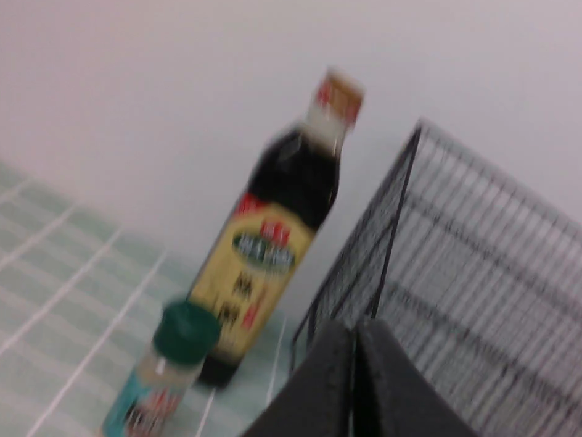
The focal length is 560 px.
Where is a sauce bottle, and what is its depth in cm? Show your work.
Pixel: (288, 198)
Endpoints: (235, 208), (308, 247)
Apparent span = √((308 − 235)² + (247 − 208)²) = 83 px
Actual span ≈ 5.2 cm
Distance = focal length × actual span ÷ apparent span = 560 × 5.2 ÷ 83 = 35.1 cm
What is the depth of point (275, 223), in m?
0.347
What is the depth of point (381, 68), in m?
0.479
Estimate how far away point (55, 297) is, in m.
0.392
